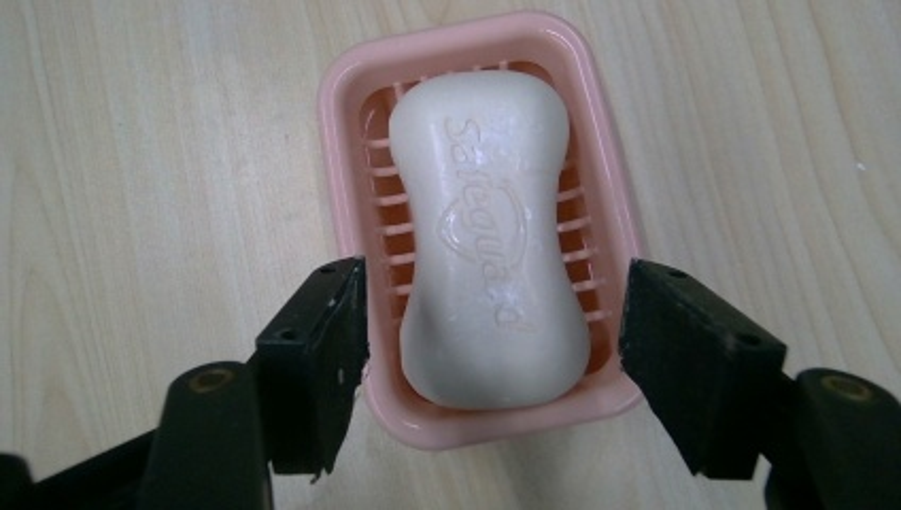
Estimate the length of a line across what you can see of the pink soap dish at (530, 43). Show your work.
Physical span ≈ 12.3 cm
Opposite edges: (447, 28), (524, 433)
Span in pixels = √((524 - 447)² + (433 - 28)²) = 412 px
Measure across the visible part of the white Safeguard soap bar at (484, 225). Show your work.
Physical span ≈ 8.9 cm
Opposite edges: (472, 74), (500, 406)
Span in pixels = √((500 - 472)² + (406 - 74)²) = 333 px
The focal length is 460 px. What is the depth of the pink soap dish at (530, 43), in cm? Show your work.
Distance = focal length × physical span / span in pixels = 460 × 12.3 / 412 = 13.7 cm
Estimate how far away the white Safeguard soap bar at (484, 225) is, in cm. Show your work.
Distance = focal length × physical span / span in pixels = 460 × 8.9 / 333 = 12.3 cm
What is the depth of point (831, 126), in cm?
16.7
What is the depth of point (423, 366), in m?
0.121
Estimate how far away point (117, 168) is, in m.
0.173
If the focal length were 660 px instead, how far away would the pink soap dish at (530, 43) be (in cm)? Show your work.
Distance = focal length × physical span / span in pixels = 660 × 12.3 / 412 = 19.7 cm
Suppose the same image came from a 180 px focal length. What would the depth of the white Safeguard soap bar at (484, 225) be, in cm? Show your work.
Distance = focal length × physical span / span in pixels = 180 × 8.9 / 333 = 4.8 cm
